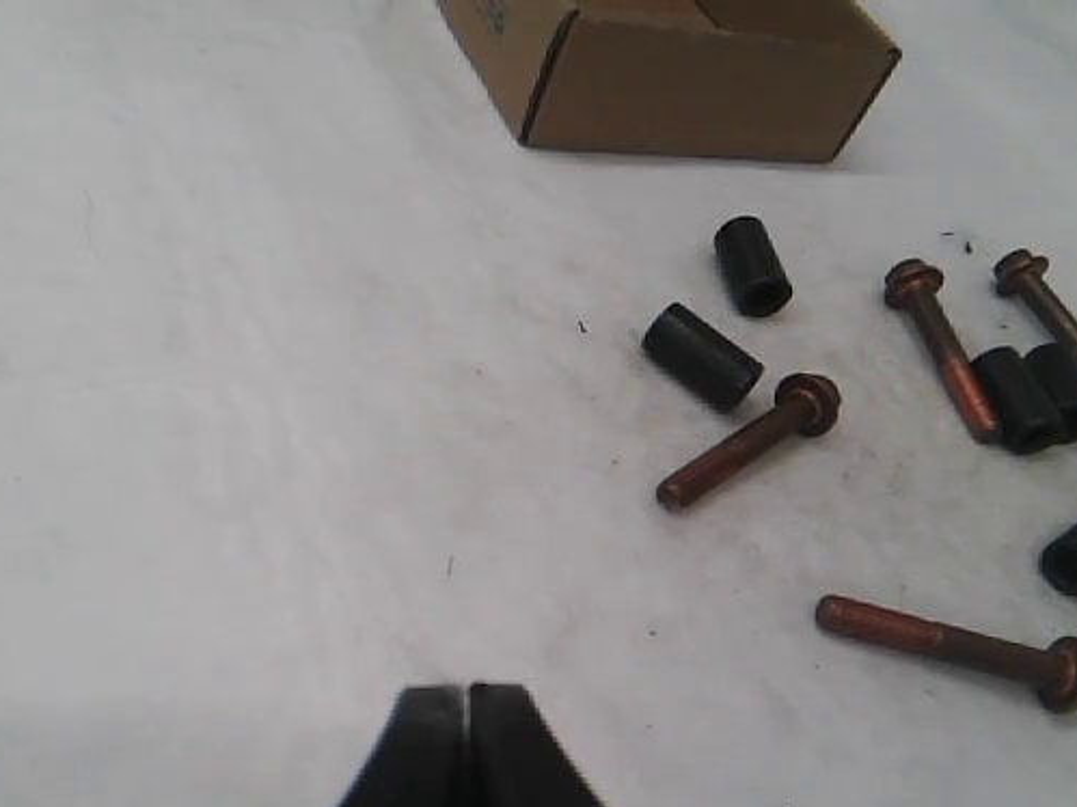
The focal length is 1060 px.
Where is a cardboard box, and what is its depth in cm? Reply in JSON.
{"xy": [657, 76], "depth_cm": 37.0}
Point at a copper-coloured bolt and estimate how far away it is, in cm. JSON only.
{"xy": [1021, 270], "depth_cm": 40.2}
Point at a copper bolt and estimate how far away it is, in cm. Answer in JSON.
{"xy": [916, 281], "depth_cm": 37.5}
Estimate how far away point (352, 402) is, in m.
0.275
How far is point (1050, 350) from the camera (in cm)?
36.4
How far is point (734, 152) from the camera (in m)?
0.414
